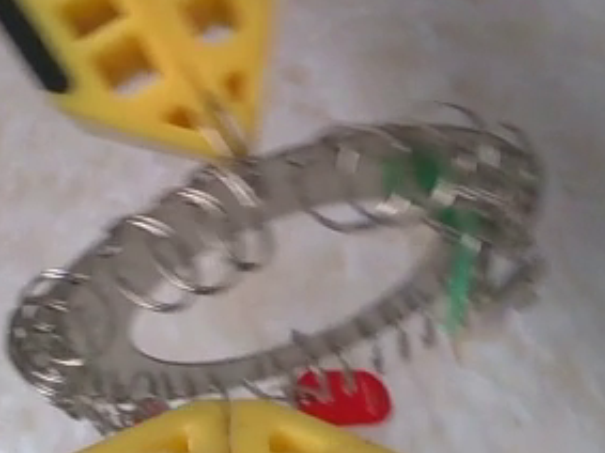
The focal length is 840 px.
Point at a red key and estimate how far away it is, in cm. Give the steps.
Position in the image: (353, 402)
Edges: (296, 398), (390, 398)
Span in pixels = 390 - 296 = 94 px
Actual span: about 3.8 cm
Distance from the camera = focal length * actual span / span in pixels = 840 * 3.8 / 94 = 34.0 cm
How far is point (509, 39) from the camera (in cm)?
43.1
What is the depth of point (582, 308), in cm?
34.5
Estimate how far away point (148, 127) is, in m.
0.158
